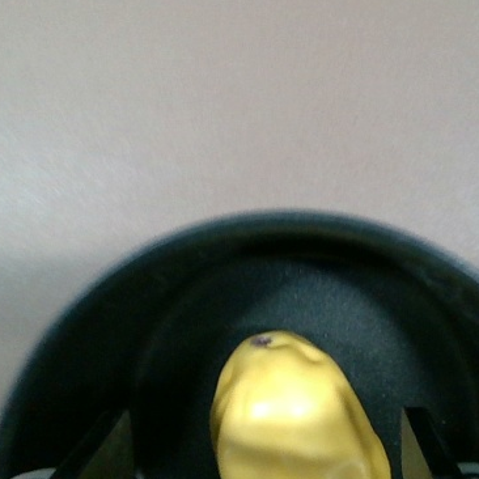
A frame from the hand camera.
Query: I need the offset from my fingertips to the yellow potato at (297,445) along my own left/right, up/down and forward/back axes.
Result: 10 millimeters to the right / 10 millimeters down / 3 millimeters forward
